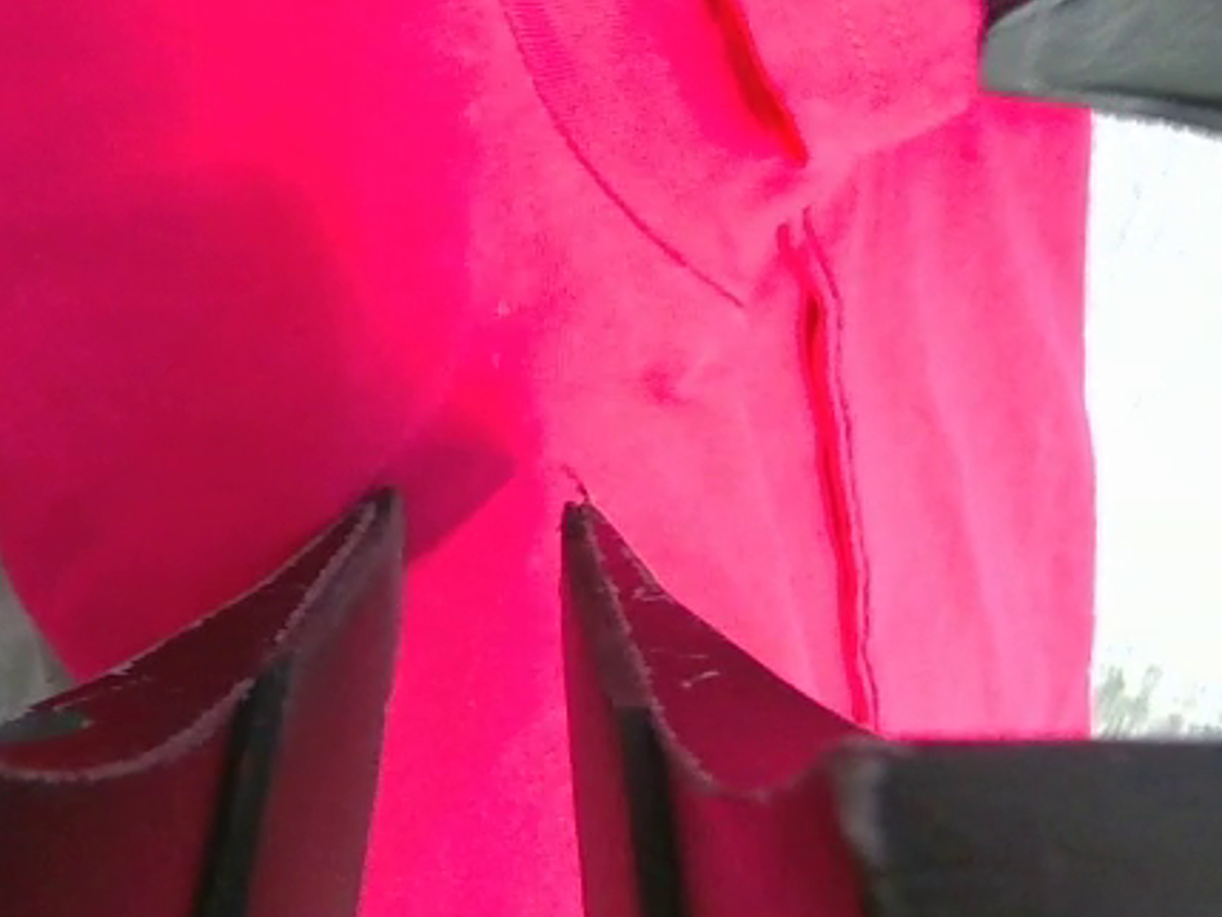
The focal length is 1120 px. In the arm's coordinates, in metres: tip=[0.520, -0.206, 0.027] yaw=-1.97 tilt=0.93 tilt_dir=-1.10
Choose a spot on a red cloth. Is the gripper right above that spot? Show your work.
Red cloth: pixel (289, 109)
Spot straight below the gripper: (437, 511)
Gap right in the picture ≈ -0.023 m
Gap up in the picture ≈ 0.053 m
Picture right, in the arm's axes = (cos(yaw), sin(yaw)) = (cos(-1.97), sin(-1.97)) = (-0.389, -0.921)
Picture up, in the arm's axes = (-sin(yaw), cos(yaw)) = (0.921, -0.389)
Move = gap right · picture right + gap up · picture up = -0.023 · (-0.389, -0.921) + 0.053 · (0.921, -0.389) = (0.058, 0.001) m
Goal = tip + move = (0.520, -0.206) + (0.058, 0.001) = (0.578, -0.205) m
Distance to move = √(0.058² + 0.001²) = 0.058 m
Lined up (within 0.02 m)? 0.058 ≥ 0.02, so no
